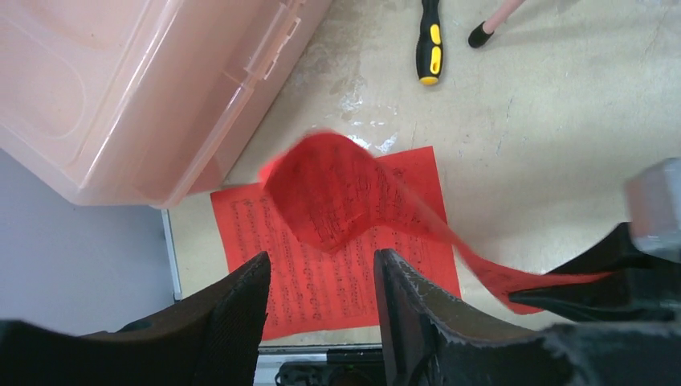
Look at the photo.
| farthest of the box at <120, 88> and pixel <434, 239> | pixel <434, 239> |
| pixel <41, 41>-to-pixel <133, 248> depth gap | 22.3 centimeters |
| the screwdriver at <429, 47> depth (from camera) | 37.7 centimeters |
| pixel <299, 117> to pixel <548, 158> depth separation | 5.9 centimeters |
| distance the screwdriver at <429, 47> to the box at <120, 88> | 30.0 centimeters |
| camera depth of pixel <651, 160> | 36.4 centimeters |
